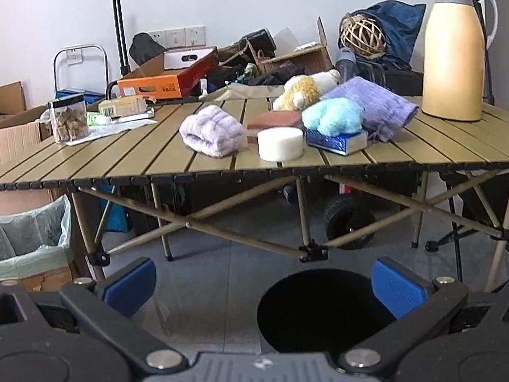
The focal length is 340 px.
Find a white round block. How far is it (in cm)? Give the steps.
Position in the image: (280, 143)
Edges: (258, 147), (305, 142)
Apparent size = √((305 − 258)² + (147 − 142)²) = 47 px
Physical size ≈ 6.3 cm
Depth = focal length × physical size ÷ apparent size = 340 × 6.3 ÷ 47 = 45.6 cm
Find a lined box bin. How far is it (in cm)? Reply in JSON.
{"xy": [24, 241], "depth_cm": 68.1}
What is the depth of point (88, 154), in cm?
54.3
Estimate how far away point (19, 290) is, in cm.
7.4
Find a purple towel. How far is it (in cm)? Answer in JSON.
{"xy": [376, 105], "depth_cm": 51.2}
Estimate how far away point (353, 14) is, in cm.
128.1
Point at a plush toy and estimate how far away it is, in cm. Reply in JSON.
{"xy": [306, 86], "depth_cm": 56.0}
